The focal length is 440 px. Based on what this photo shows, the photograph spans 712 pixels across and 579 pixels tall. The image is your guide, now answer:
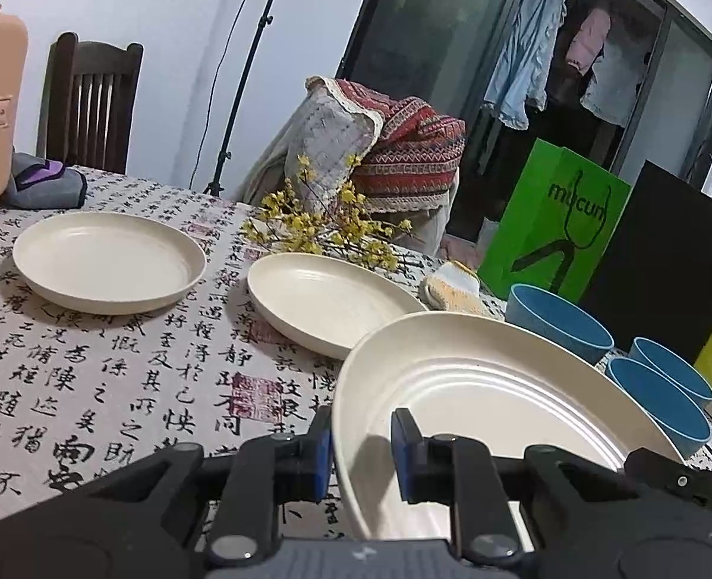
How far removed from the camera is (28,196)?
454mm

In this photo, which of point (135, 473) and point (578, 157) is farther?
point (578, 157)

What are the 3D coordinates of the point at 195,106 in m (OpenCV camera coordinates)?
(-0.697, -0.801, 1.734)

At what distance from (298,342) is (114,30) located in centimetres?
101.5

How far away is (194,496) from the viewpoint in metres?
0.082

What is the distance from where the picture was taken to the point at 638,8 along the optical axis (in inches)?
77.76

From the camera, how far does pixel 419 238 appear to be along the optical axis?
137.8cm

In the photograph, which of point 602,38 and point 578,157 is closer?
point 578,157

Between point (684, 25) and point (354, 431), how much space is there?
3139 mm

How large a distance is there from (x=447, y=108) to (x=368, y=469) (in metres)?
2.207

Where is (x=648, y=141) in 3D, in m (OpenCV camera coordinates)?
(1.781, -0.926, 2.186)

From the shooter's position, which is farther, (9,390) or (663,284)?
(663,284)

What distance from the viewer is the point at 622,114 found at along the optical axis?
2.669 metres

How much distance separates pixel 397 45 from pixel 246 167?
3.068ft

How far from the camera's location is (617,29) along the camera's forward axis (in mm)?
2344

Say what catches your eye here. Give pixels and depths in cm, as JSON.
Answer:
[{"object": "large plate", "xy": [489, 388], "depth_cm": 21.5}]

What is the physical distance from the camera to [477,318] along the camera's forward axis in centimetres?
22.5

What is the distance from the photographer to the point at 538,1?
2.266 metres
